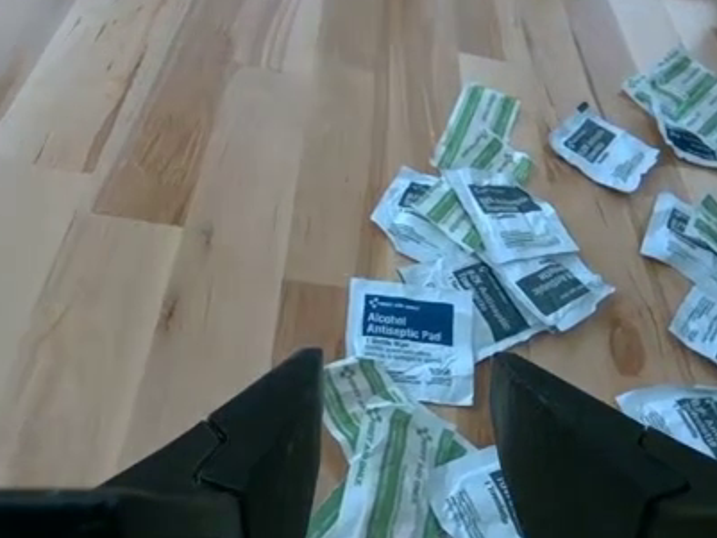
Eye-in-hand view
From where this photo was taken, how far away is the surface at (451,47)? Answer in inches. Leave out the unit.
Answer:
14.6
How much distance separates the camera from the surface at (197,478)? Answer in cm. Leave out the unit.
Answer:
6.0
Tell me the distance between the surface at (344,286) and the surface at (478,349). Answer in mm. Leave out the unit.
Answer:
61
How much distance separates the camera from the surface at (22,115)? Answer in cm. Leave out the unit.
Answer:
26.5
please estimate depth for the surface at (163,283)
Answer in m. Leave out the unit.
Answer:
0.228
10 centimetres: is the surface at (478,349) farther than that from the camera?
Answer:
yes
